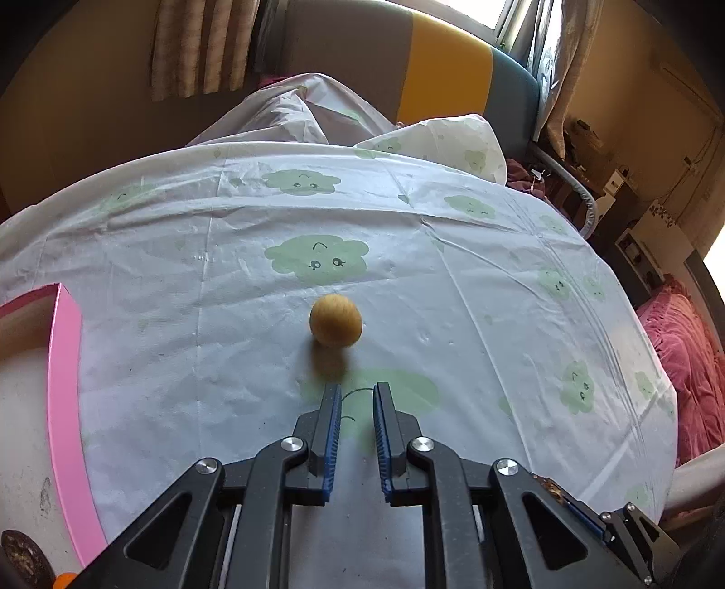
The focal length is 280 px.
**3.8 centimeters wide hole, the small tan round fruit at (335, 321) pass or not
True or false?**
true

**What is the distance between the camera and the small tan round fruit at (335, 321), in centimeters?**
approx. 12.5 centimeters

